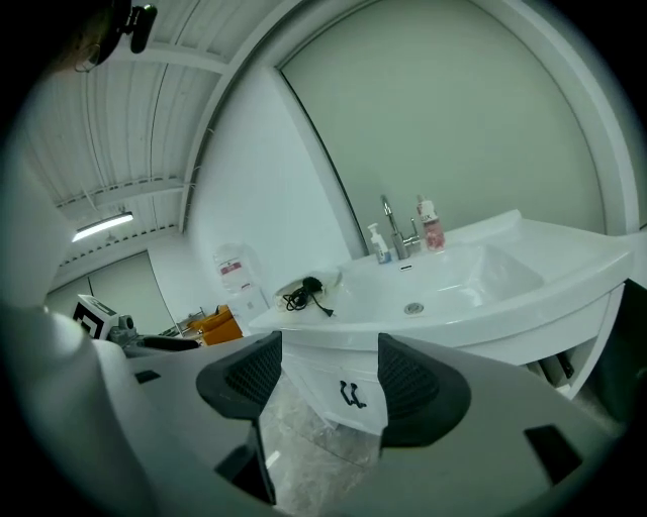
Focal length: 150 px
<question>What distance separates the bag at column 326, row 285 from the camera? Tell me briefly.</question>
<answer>Approximately 559 millimeters.</answer>
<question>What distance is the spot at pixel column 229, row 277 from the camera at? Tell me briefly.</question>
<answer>About 1317 millimeters.</answer>
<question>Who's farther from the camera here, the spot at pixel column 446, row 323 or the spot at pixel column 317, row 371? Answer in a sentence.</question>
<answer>The spot at pixel column 317, row 371 is farther.</answer>
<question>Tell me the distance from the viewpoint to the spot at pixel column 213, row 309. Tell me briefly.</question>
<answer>3278 millimeters.</answer>
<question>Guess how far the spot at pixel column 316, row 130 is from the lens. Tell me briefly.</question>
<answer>Close to 837 millimeters.</answer>
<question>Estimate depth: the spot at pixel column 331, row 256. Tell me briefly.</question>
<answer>Somewhere near 846 millimeters.</answer>
